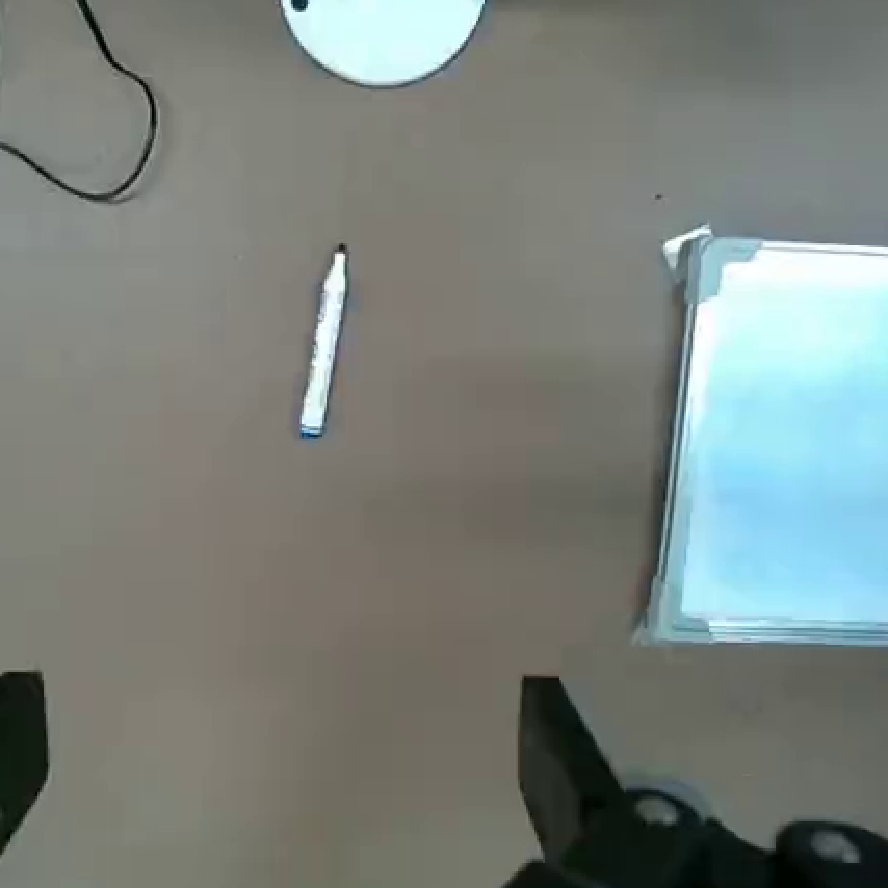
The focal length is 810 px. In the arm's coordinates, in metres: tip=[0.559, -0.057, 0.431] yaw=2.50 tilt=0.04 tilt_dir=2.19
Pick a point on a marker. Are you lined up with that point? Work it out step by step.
Marker: at (337, 279)
Spot straight below the gripper: (307, 415)
Error right in the picture: about 0.022 m
Error up in the picture: about 0.095 m
Picture right, in the arm's axes = (cos(yaw), sin(yaw)) = (cos(2.50), sin(2.50)) = (-0.801, 0.598)
Picture up, in the arm's axes = (-sin(yaw), cos(yaw)) = (-0.598, -0.801)
Move = error right * picture right + error up * picture up = 0.022 * (-0.801, 0.598) + 0.095 * (-0.598, -0.801) = (-0.074, -0.063) m
Goal = tip + move = (0.559, -0.057) + (-0.074, -0.063) = (0.485, -0.120) m
Distance to move = sqrt((-0.074)^2 + (-0.063)^2) = 0.097 m
Lined up (within 0.02 m)? 0.097 >= 0.02, so no
